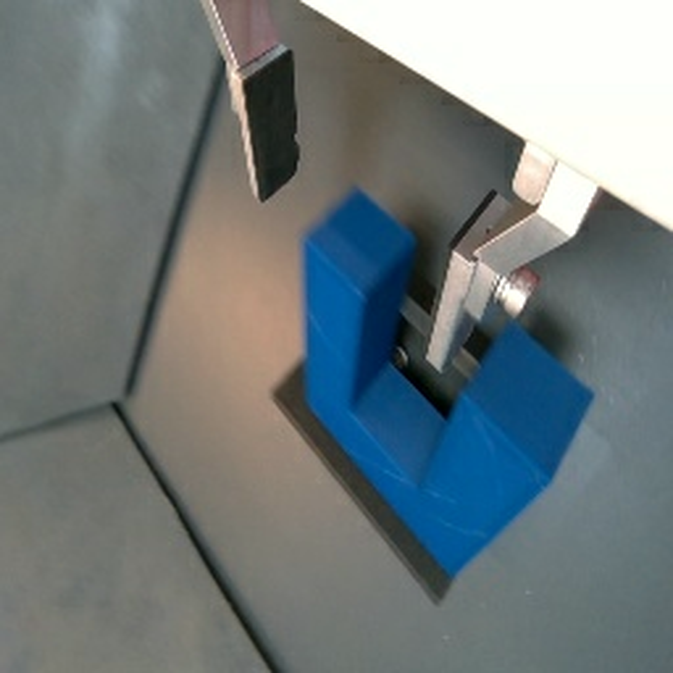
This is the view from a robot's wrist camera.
Operator: Could you estimate how far point (237, 592) is from the camera? In cm, please. A rough figure will do.
Robot: 31 cm
Operator: How far is point (508, 603) from where the picture was taken? In cm, please. A rough figure will do.
Robot: 21 cm
Operator: distance camera point (93, 264)
In cm, please. A rough figure will do.
Robot: 32 cm
Operator: Is it point (485, 143) or point (114, 477) that's farther from the camera?
Robot: point (114, 477)
